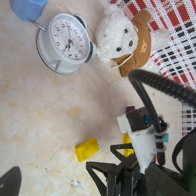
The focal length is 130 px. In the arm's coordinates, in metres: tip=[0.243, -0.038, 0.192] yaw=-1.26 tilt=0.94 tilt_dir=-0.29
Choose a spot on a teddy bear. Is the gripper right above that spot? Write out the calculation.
Teddy bear: at (122, 38)
Spot straight below the gripper: (21, 152)
Gap right in the image ≈ 0.196 m
Gap up in the image ≈ 0.260 m
Image right, in the arm's axes = (cos(yaw), sin(yaw)) = (cos(-1.26), sin(-1.26)) = (0.306, -0.952)
Image up, in the arm's axes = (-sin(yaw), cos(yaw)) = (0.952, 0.306)
Move = gap right × image right + gap up × image up = 0.196 × (0.306, -0.952) + 0.260 × (0.952, 0.306) = (0.307, -0.107) m
New position = tip + move = (0.243, -0.038) + (0.307, -0.107) = (0.550, -0.145) m
Distance to move = √(0.307² + (-0.107)²) = 0.325 m
Lined up (within 0.02 m)? 0.325 ≥ 0.02, so no
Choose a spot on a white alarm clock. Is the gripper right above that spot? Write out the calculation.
White alarm clock: at (66, 42)
Spot straight below the gripper: (21, 152)
Gap right in the image ≈ 0.052 m
Gap up in the image ≈ 0.206 m
Image right, in the arm's axes = (cos(yaw), sin(yaw)) = (cos(-1.26), sin(-1.26)) = (0.306, -0.952)
Image up, in the arm's axes = (-sin(yaw), cos(yaw)) = (0.952, 0.306)
Move = gap right × image right + gap up × image up = 0.052 × (0.306, -0.952) + 0.206 × (0.952, 0.306) = (0.212, 0.014) m
New position = tip + move = (0.243, -0.038) + (0.212, 0.014) = (0.455, -0.024) m
Distance to move = √(0.212² + 0.014²) = 0.212 m
Lined up (within 0.02 m)? 0.212 ≥ 0.02, so no
